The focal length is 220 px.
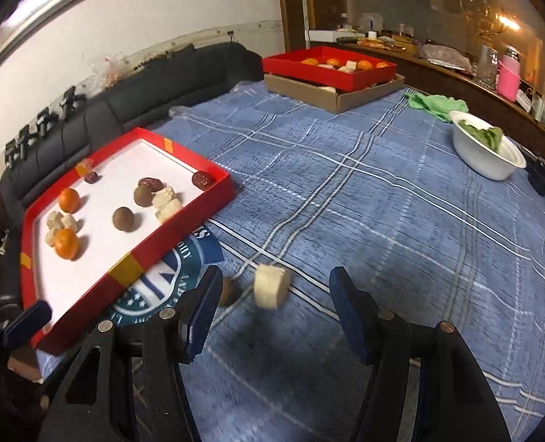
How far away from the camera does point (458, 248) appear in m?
0.15

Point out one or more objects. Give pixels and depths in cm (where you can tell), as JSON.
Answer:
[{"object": "pale cake", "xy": [272, 286], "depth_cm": 13.1}, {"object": "green cloth", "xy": [435, 103], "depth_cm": 33.0}, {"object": "white bowl", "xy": [488, 152]}, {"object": "brown fruit", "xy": [228, 292], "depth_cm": 14.3}, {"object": "red tray", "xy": [206, 206], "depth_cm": 19.7}]

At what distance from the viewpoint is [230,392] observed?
107 millimetres

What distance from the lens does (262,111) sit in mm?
363

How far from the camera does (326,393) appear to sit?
0.10 meters

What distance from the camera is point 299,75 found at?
0.38 metres

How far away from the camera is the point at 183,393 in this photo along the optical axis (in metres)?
0.04

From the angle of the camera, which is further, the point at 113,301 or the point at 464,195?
the point at 464,195

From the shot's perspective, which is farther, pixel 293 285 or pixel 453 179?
pixel 453 179

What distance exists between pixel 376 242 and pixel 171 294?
0.17 m

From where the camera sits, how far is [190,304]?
0.272ft

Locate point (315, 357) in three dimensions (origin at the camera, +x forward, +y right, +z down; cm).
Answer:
(11.9, 2.6, 8.6)

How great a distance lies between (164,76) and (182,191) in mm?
1080

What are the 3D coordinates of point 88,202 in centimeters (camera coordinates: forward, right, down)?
(23.2, -25.7, -2.5)

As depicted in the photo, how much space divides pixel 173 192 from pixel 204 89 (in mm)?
1075

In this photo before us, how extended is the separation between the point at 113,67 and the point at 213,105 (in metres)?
1.01

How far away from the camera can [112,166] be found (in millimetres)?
286

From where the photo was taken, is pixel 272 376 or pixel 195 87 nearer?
pixel 272 376
